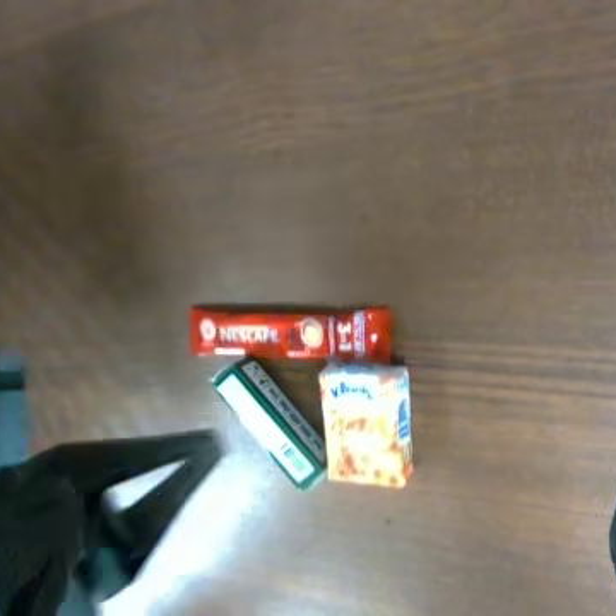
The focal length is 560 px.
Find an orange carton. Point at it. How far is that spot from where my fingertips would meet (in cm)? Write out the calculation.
Where the fingertips would meet: pixel (342, 509), depth ~ 9.5 cm
Orange carton: pixel (367, 425), depth ~ 34.3 cm
Ahead = object depth - fingertip depth = 34.3 - 9.5 = 24.8 cm
Right of the fingertips ~ 1.4 cm
Down from the fingertips ~ 3.9 cm
Total distance = sqrt(ahead**2 + right**2 + down**2) = sqrt(24.8**2 + 1.4**2 + 3.9**2) = 25.1 cm
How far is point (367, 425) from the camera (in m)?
0.343
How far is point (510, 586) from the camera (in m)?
0.356
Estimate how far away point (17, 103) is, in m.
0.442
